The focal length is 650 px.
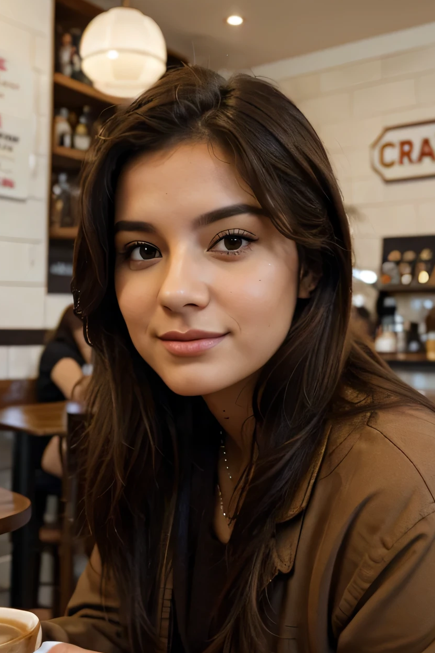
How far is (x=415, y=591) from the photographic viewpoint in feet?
2.10

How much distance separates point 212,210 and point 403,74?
4.32m

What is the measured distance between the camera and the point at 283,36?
466 cm

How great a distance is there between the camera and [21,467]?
2.47 m

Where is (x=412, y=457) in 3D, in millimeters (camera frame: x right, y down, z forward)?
(219, 147, 716)

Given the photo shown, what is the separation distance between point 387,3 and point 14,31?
7.61 ft

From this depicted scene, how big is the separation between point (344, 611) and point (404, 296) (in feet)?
13.9

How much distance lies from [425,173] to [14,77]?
2.73 m

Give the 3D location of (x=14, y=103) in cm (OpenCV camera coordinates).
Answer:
(-102, -112, 335)

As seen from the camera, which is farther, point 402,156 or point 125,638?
point 402,156

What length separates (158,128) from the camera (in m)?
0.87

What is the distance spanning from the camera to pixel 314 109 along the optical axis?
504 cm

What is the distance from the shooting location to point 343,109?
490 cm

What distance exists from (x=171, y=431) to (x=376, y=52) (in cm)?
435

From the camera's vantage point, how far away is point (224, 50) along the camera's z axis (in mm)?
4731

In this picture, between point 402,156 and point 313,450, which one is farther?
point 402,156

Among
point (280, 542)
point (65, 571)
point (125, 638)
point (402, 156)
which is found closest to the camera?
point (280, 542)

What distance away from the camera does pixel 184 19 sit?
434 cm

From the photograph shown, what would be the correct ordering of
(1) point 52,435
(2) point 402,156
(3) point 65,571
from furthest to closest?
(2) point 402,156, (1) point 52,435, (3) point 65,571

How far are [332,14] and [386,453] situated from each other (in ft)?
13.8

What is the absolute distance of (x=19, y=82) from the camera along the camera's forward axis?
133 inches

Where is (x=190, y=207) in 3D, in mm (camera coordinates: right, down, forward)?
(-34, -148, 819)

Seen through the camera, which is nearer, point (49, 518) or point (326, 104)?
point (49, 518)
